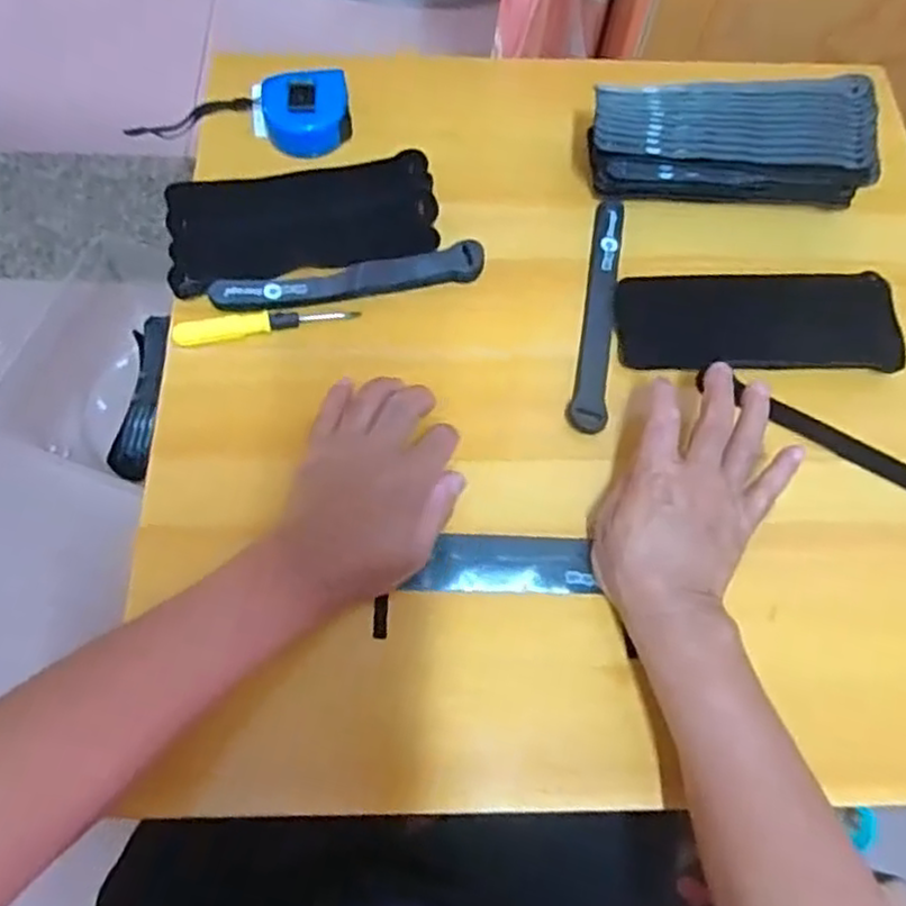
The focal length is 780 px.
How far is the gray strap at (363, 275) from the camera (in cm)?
57.1
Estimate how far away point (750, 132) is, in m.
0.562
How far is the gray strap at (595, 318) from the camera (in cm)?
57.7
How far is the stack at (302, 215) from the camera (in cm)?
59.5
